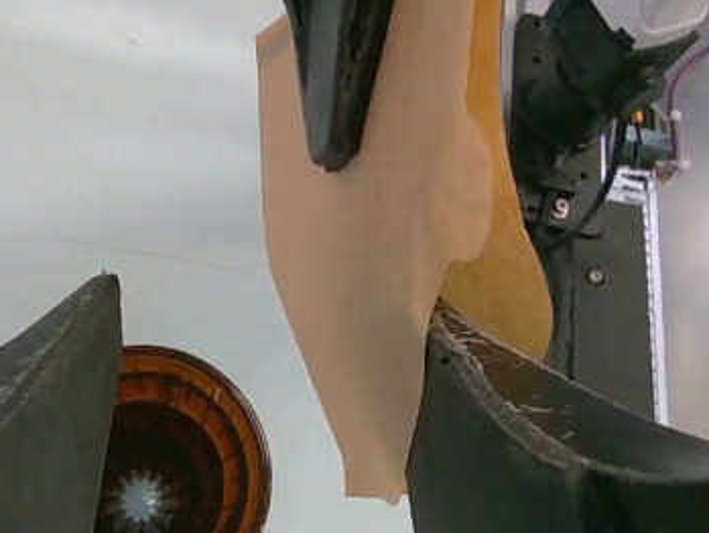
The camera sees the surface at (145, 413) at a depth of 0.35 m.
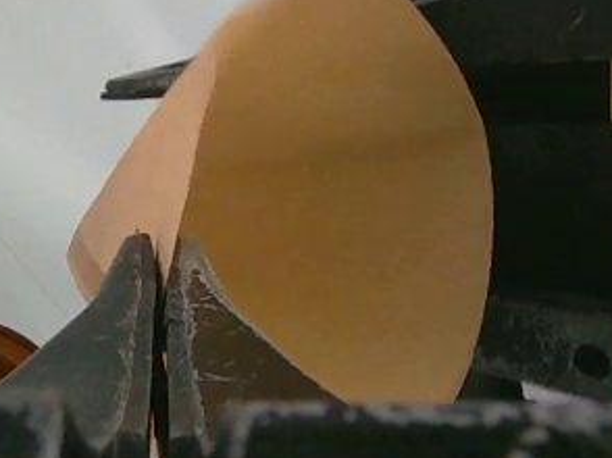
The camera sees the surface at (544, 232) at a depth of 0.20 m.
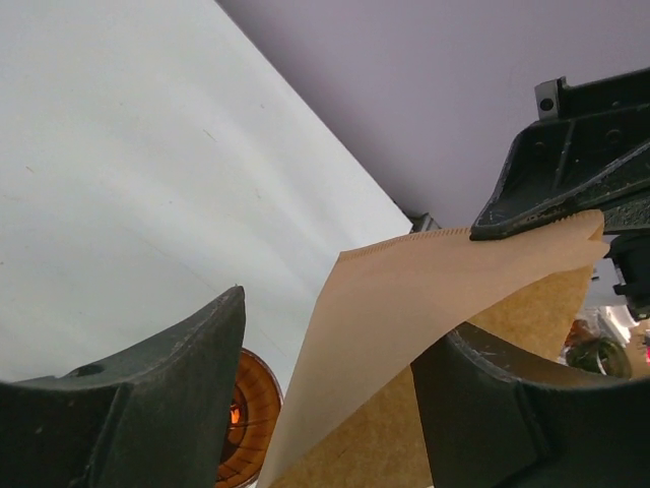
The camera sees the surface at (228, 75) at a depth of 0.67 m.
